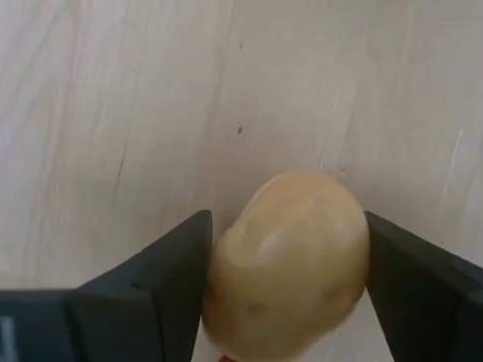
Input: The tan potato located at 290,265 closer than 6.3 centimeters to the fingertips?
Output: yes
